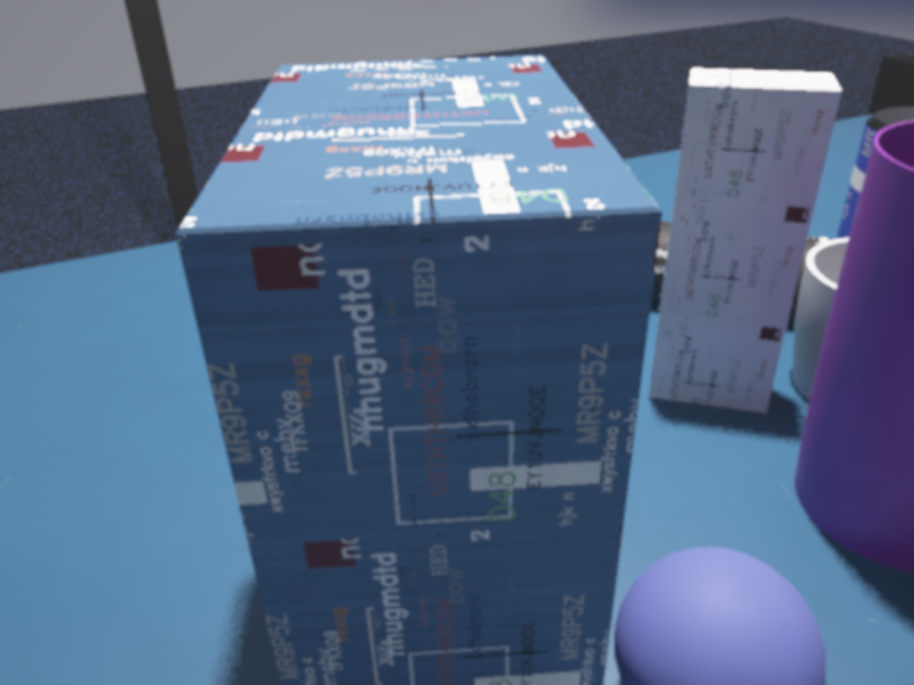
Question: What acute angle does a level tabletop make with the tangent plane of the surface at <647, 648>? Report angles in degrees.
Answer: 62

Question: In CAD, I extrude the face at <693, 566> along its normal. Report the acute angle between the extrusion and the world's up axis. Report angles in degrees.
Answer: 24

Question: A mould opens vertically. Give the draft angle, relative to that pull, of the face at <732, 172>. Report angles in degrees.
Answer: 0

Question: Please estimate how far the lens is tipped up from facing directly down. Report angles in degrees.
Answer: 58

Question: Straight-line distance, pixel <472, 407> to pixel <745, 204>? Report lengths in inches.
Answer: 9.9

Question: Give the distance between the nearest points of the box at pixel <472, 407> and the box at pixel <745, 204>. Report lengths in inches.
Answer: 4.2

